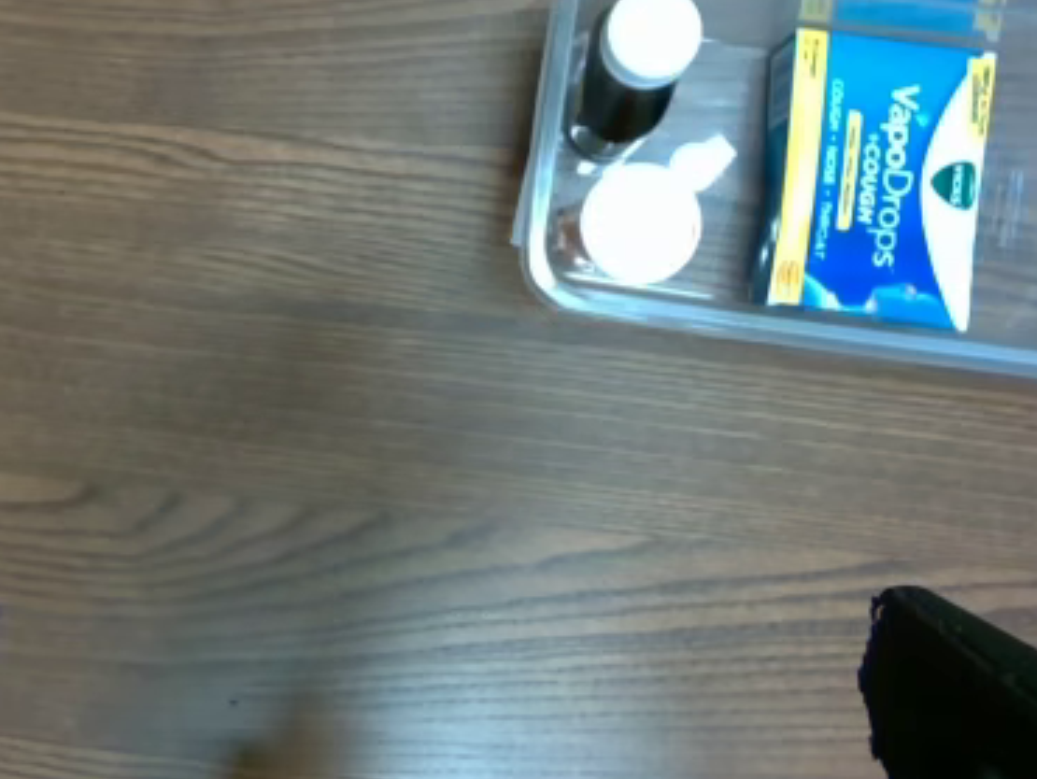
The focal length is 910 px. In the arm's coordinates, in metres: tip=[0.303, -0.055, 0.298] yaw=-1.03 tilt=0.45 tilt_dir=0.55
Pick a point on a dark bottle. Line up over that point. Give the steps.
Dark bottle: pixel (651, 26)
Where the gripper would land: (426, 366)
Offset right in the picture ~ 0.070 m
Offset up in the picture ~ 0.117 m
Picture right, in the arm's axes = (cos(yaw), sin(yaw)) = (cos(-1.03), sin(-1.03)) = (0.515, -0.857)
Picture up, in the arm's axes = (-sin(yaw), cos(yaw)) = (0.857, 0.515)
Move = offset right * picture right + offset up * picture up = 0.070 * (0.515, -0.857) + 0.117 * (0.857, 0.515) = (0.136, 0.000) m
Goal = tip + move = (0.303, -0.055) + (0.136, 0.000) = (0.439, -0.055) m
Distance to move = sqrt(0.136**2 + 0.000**2) = 0.136 m
Lined up before moving (within 0.02 m)? 0.136 >= 0.02, so no
